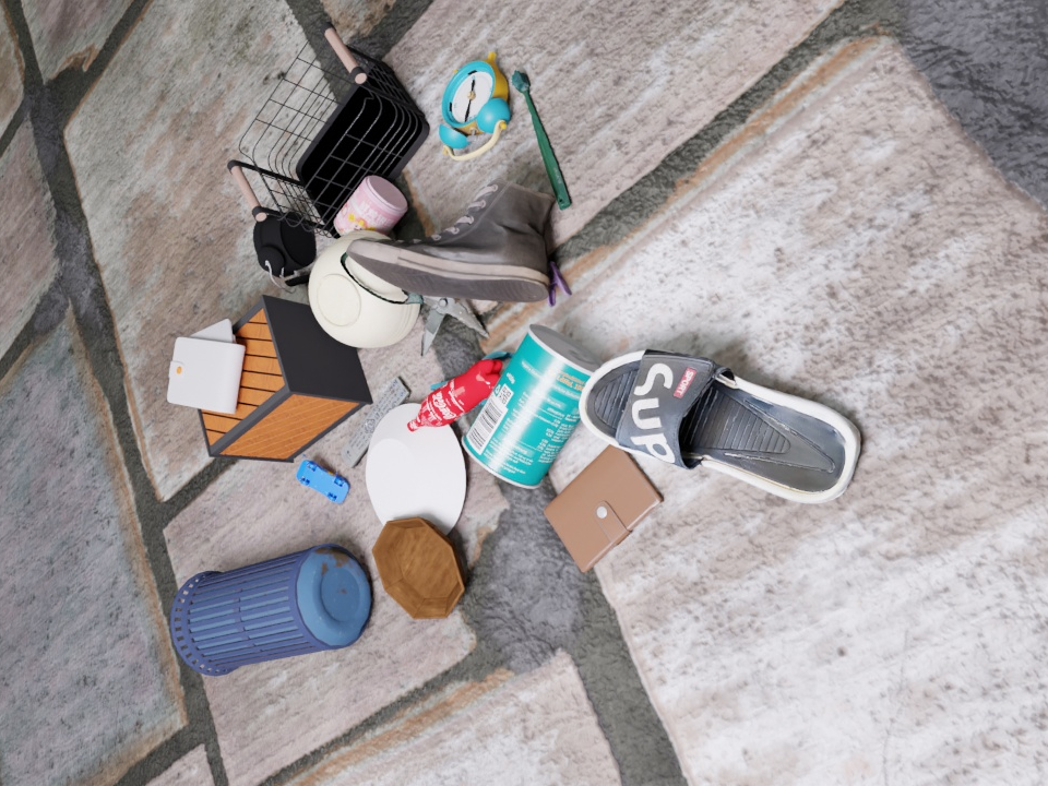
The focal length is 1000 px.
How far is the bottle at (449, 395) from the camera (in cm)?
114.1
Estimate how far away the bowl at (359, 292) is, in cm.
124.3
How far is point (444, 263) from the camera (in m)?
1.08
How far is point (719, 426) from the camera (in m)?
0.90
